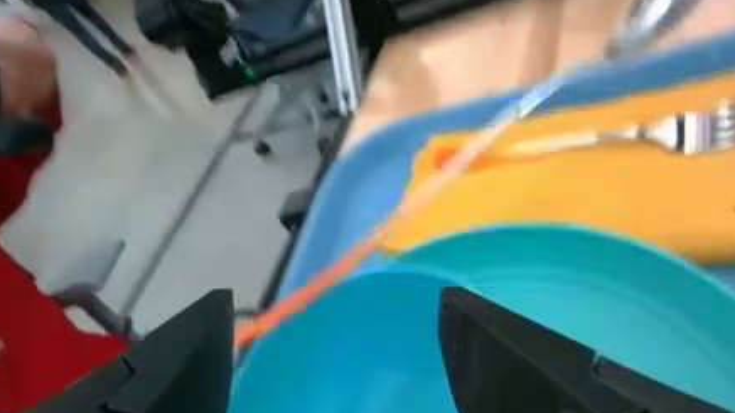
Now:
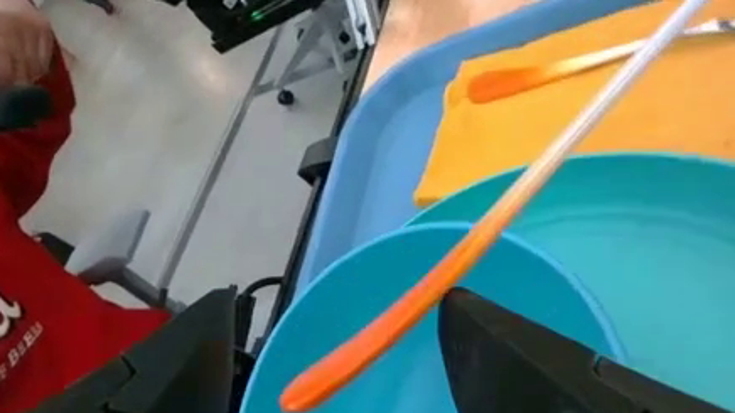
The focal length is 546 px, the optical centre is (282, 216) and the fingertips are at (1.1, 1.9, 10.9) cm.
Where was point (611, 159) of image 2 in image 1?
[545, 230]
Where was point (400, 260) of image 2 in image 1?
[374, 295]
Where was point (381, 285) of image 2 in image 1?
[354, 314]
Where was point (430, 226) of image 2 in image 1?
[402, 269]
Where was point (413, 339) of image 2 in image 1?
[377, 364]
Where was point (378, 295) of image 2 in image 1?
[350, 322]
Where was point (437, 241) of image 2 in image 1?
[406, 282]
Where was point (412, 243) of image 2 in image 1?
[385, 281]
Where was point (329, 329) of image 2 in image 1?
[307, 350]
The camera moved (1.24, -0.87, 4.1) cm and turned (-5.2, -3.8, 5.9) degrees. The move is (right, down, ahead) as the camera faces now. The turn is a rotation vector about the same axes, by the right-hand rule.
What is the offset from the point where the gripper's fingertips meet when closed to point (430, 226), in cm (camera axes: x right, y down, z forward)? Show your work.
In image 1: (402, 269)
Lens distortion: small
Corrected for the turn = (402, 269) rotated by (5.2, 3.8, -5.9) degrees = (442, 205)
Parallax in y = 205 - 226 = -21 px
Pixels from centre = 205 - 216 = -11 px
Depth = (focal length * move down - pixels from centre * move ahead) / parallax = (546 * (-0.87) - (-11) * 4.1) / (-21) = (-475.02 - (-45.1)) / (-21) = -429.92 / (-21) = 20.5 cm
Right of the camera = (x - centre x) * depth / focal length = (430 - 282) * 20.5 / 546 = 5.6 cm
Down from the camera = (y - centre y) * depth / focal length = (226 - 216) * 20.5 / 546 = 0.4 cm
Offset = (right, down, depth) - fingertips = (5.6, 0.4, 20.5) - (1.1, 1.9, 10.9) = (4.5, -1.5, 9.6) cm
Between the fingers? no
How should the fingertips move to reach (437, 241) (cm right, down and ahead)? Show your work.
In image 1: (406, 282)
Lens distortion: small
Corrected for the turn = (406, 282) rotated by (5.2, 3.8, -5.9) degrees = (448, 218)
Parallax in y = 218 - 241 = -23 px
Pixels from centre = 218 - 216 = 2 px
Depth = (focal length * move down - pixels from centre * move ahead) / parallax = (546 * (-0.87) - 2 * 4.1) / (-23) = (-475.02 - 8.2) / (-23) = -483.22 / (-23) = 21.0 cm
Right of the camera = (x - centre x) * depth / focal length = (437 - 282) * 21.0 / 546 = 6.0 cm
Down from the camera = (y - centre y) * depth / focal length = (241 - 216) * 21.0 / 546 = 1.0 cm
Offset = (right, down, depth) - fingertips = (6.0, 1.0, 21.0) - (1.1, 1.9, 10.9) = (4.9, -0.9, 10.1) cm
Between the fingers? no
